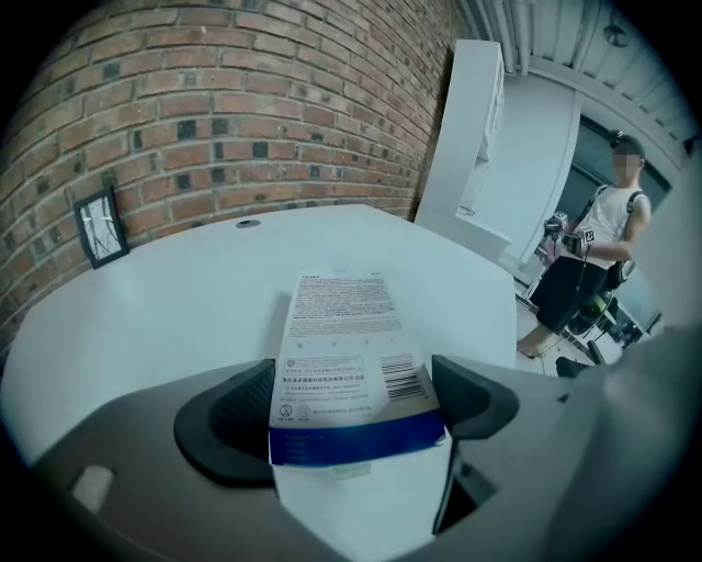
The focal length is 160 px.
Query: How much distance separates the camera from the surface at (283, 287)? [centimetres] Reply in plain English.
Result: Along the camera's viewing axis, the surface at (283, 287) is 21 cm out.
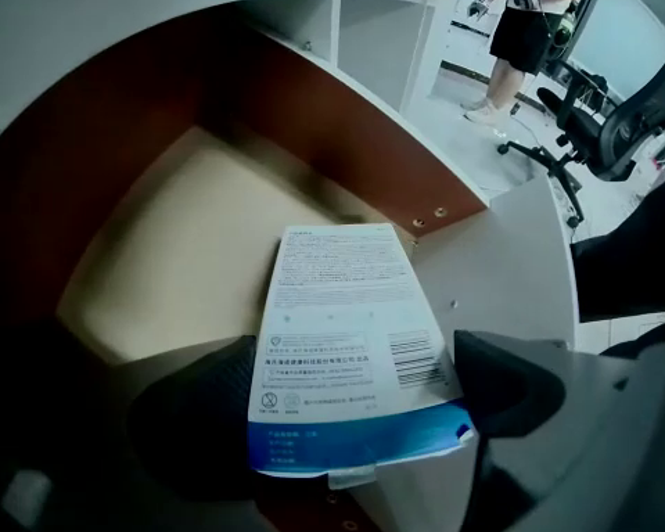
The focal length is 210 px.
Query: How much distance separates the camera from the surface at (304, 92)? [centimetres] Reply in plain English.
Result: Along the camera's viewing axis, the surface at (304, 92) is 13 cm out.
